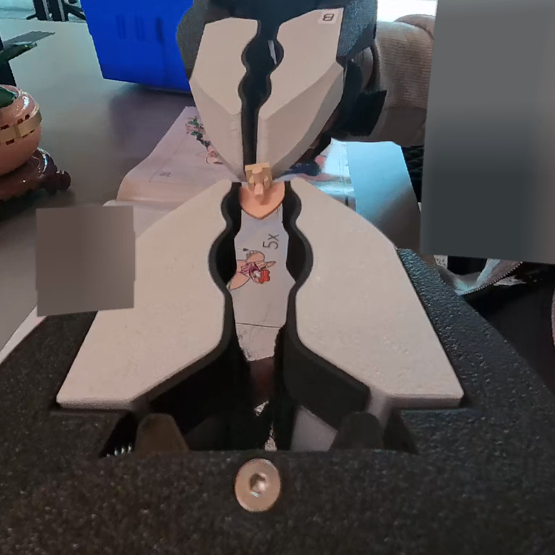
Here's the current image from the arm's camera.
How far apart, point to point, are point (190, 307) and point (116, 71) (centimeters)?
46.0
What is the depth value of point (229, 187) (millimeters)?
115
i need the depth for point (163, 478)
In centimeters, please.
5.5
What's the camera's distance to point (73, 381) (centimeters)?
6.9
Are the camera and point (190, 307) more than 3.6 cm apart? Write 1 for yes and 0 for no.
1
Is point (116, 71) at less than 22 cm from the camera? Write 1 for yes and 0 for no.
0
